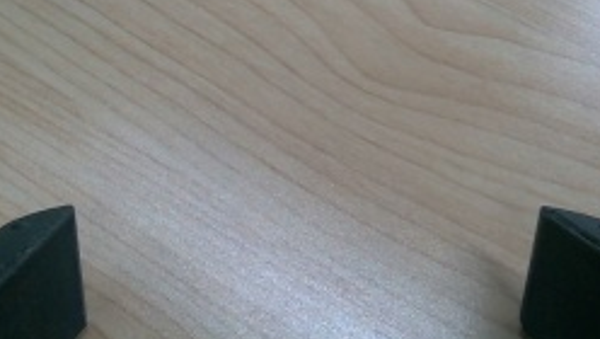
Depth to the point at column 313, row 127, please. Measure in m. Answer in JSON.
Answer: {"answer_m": 0.123}
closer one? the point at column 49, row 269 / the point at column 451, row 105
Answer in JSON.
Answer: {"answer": "point at column 49, row 269"}
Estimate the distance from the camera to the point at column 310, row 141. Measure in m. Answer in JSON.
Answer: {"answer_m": 0.121}
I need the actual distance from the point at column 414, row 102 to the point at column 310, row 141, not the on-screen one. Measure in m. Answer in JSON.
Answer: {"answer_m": 0.028}
